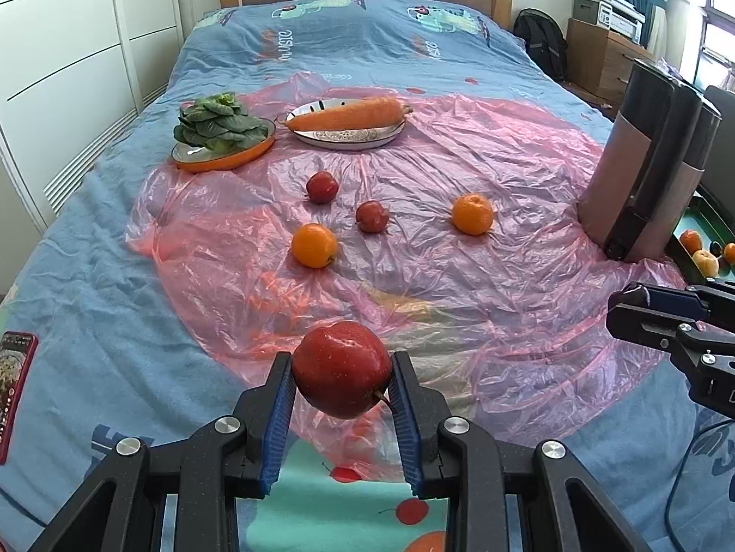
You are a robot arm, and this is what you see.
distance camera the orange dish at (229, 160)
A rough figure will do. -> 43cm.
Which sits further from the lens, the carrot at (346, 115) or the red apple at (340, 369)? -> The carrot.
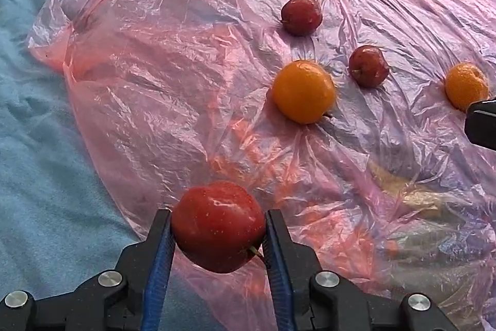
distance camera the pink plastic sheet at (173, 78)
A rough figure will do. -> 20cm.
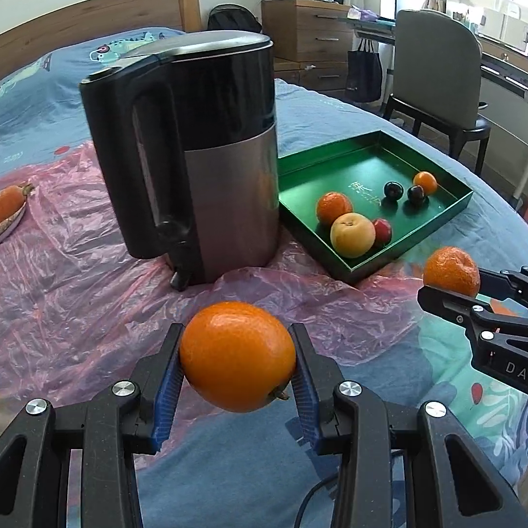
distance camera the glossy orange at (238, 357)
A rough figure will do. -> 9cm.
